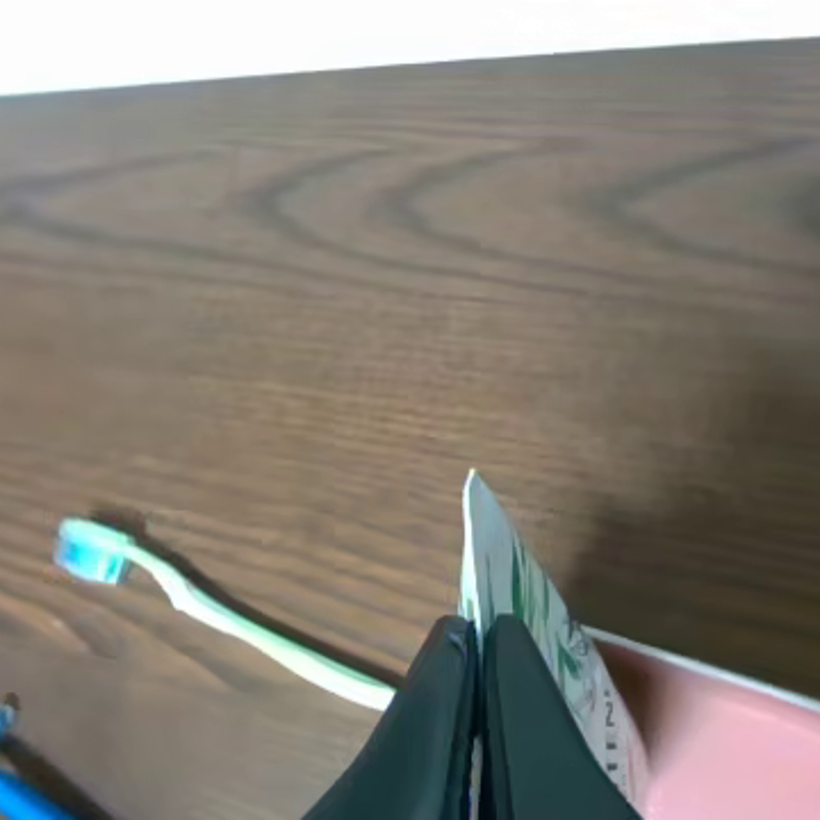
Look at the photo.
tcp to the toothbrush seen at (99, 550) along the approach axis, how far 20.7cm
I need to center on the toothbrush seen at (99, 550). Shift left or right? left
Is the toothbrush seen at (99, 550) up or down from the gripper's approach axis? down
